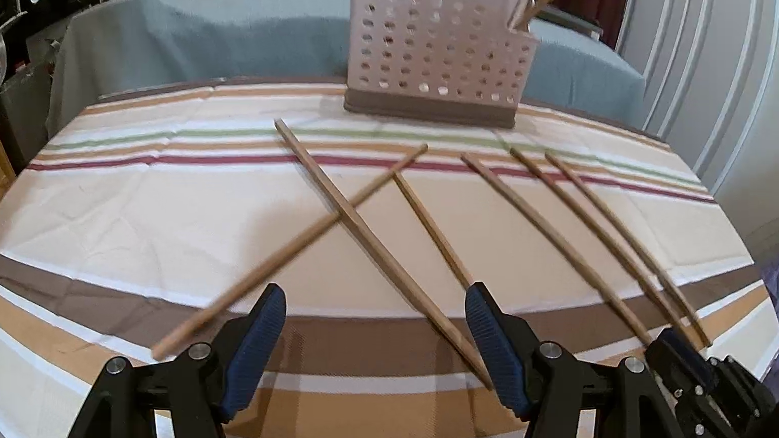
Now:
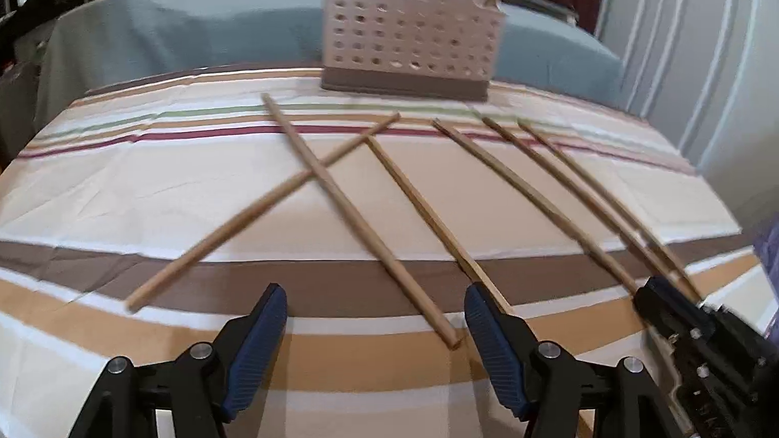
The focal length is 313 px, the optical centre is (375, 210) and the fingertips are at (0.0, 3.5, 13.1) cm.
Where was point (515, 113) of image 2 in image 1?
[542, 142]
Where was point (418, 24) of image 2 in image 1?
[447, 47]
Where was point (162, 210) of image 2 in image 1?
[183, 249]
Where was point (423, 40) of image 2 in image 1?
[452, 64]
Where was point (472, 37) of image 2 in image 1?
[503, 62]
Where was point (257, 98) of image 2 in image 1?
[278, 120]
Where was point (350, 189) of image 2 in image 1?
[379, 234]
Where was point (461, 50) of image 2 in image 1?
[490, 75]
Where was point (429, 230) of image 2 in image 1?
[457, 284]
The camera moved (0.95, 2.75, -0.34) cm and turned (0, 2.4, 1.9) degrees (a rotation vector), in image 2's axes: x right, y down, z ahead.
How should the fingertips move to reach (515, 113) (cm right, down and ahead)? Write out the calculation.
Same point in image 1: (542, 142)
Lens distortion: too large to triangulate
Depth by eye ≈ 30.2 cm
Right of the camera ≈ 15.1 cm
Down from the camera ≈ -10.5 cm
From the fingertips = (right, down, depth) − fingertips = (15.1, -10.5, 30.2) − (0.0, 3.5, 13.1) = (15.1, -14.0, 17.1) cm
Between the fingers? no
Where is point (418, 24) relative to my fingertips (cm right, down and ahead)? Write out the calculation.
Same point in image 1: (447, 47)
Lens distortion: too large to triangulate
Depth by eye ≈ 25.5 cm
Right of the camera ≈ 4.0 cm
Down from the camera ≈ -17.5 cm
From the fingertips = (right, down, depth) − fingertips = (4.0, -17.5, 25.5) − (0.0, 3.5, 13.1) = (4.0, -21.0, 12.4) cm
Between the fingers? no
